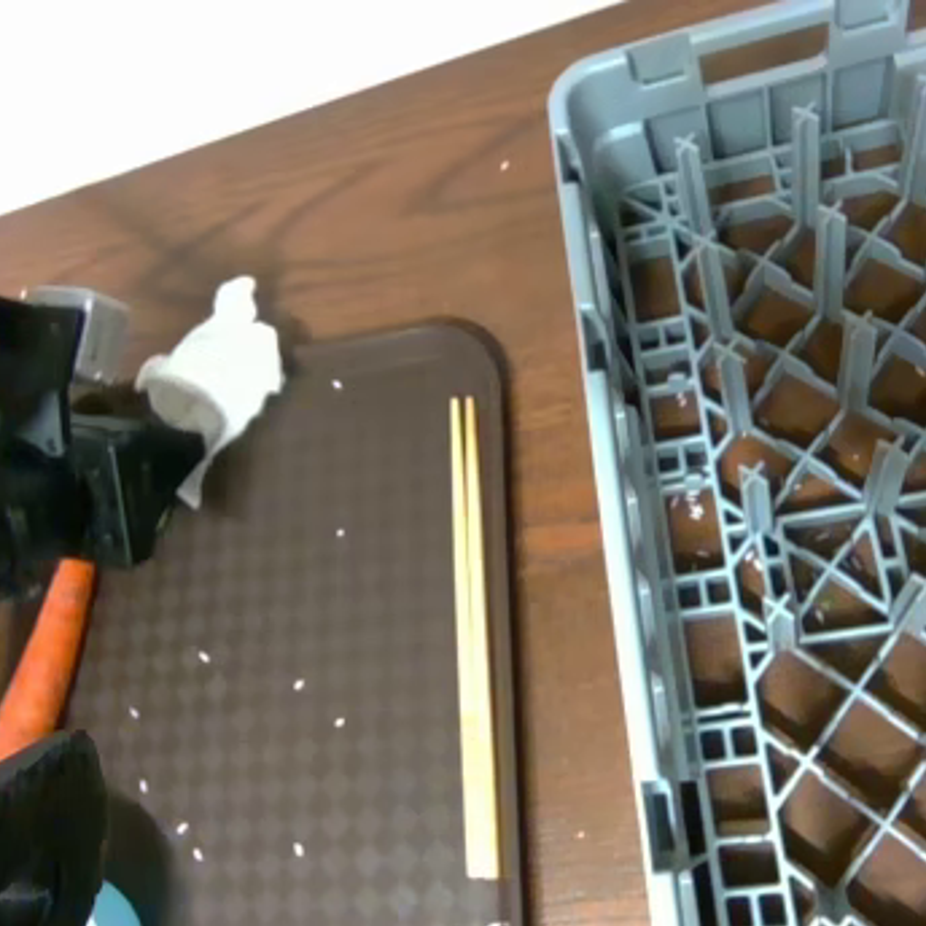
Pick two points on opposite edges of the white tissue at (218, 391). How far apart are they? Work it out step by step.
True span ≈ 6.1 cm
Edges: (168, 356), (254, 416)
Span in pixels = √((254 − 168)² + (416 − 356)²) = 105 px
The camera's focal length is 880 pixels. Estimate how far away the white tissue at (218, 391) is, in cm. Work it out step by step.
Distance = focal length × true span ÷ span in pixels = 880 × 6.1 ÷ 105 = 51.1 cm
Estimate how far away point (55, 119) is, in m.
0.561
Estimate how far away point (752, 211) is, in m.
0.458
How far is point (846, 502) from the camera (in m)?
0.402
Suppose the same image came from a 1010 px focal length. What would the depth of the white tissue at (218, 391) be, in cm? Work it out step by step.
Distance = focal length × true span ÷ span in pixels = 1010 × 6.1 ÷ 105 = 58.7 cm
